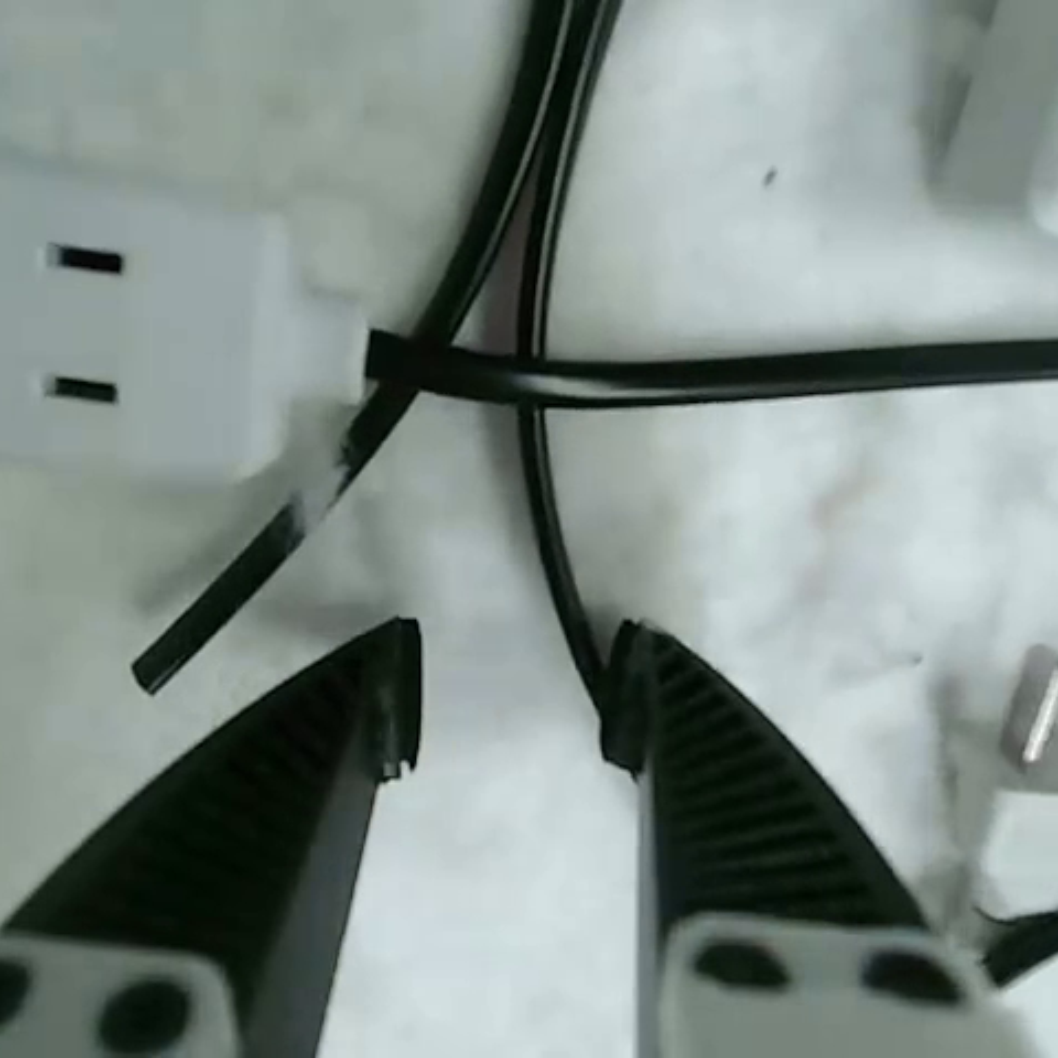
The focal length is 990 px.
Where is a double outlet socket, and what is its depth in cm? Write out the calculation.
Pixel: (9, 309)
Endpoints: (42, 459), (75, 175)
Apparent size = √((75 − 42)² + (459 − 175)²) = 286 px
Actual size ≈ 2.7 cm
Distance from the camera = focal length × actual size ÷ apparent size = 990 × 2.7 ÷ 286 = 9.3 cm
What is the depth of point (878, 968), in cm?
7.6
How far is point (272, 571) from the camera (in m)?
0.11
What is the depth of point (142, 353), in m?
0.09
